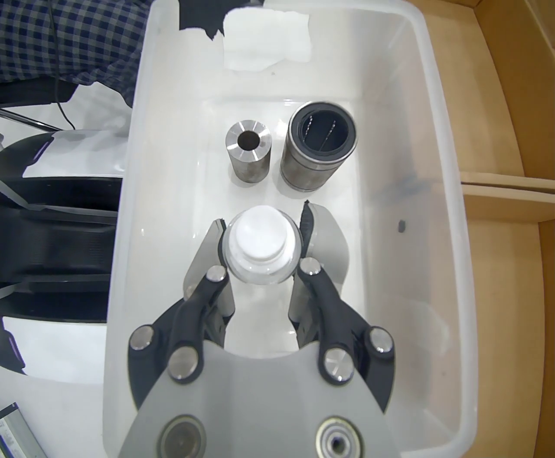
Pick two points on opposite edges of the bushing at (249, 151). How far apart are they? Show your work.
True size ≈ 3.4 cm
Opposite edges: (227, 151), (270, 151)
Size in the image = 270 - 227 = 43 px
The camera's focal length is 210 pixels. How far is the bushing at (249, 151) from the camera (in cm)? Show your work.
Depth = focal length · true size / size in the image = 210 · 3.4 / 43 = 16.6 cm
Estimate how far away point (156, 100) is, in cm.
13.9
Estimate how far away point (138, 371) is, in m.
0.062
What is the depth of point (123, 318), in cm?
10.3
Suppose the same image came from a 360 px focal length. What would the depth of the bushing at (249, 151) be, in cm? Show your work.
Depth = focal length · true size / size in the image = 360 · 3.4 / 43 = 28.5 cm
